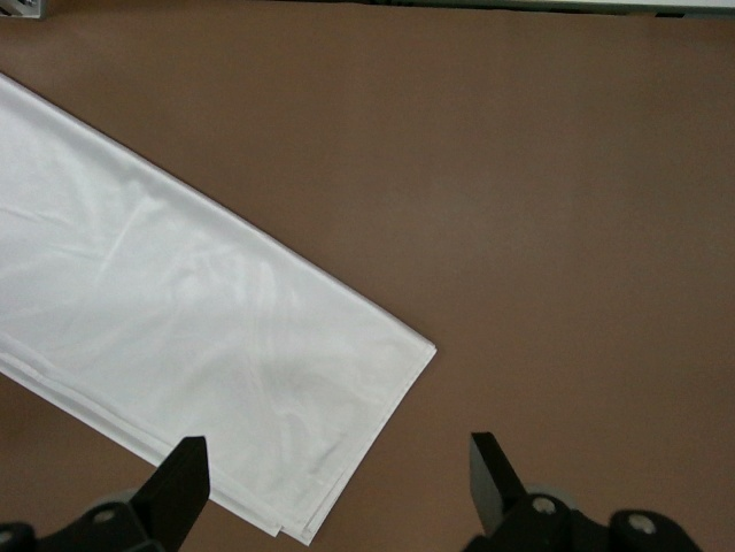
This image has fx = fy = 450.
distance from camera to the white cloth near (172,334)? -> 61.4 cm.
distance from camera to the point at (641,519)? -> 9.6 cm.
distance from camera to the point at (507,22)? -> 60.1 cm.
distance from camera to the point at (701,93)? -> 60.2 cm.
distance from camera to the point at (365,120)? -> 60.6 cm.
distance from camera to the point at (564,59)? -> 60.2 cm.
